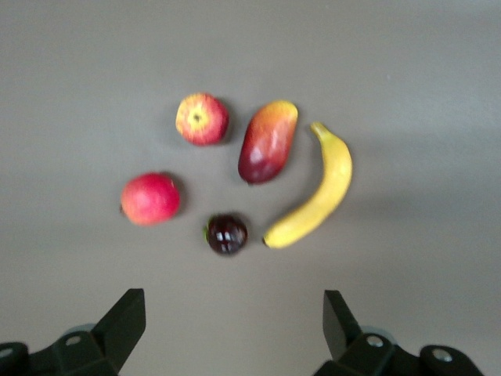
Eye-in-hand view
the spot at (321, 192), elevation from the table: 3.5 cm
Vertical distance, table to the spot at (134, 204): 6.6 cm
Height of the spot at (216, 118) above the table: 5.9 cm
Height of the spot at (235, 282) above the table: 0.0 cm
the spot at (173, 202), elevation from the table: 4.1 cm
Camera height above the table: 45.6 cm
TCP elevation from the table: 30.4 cm
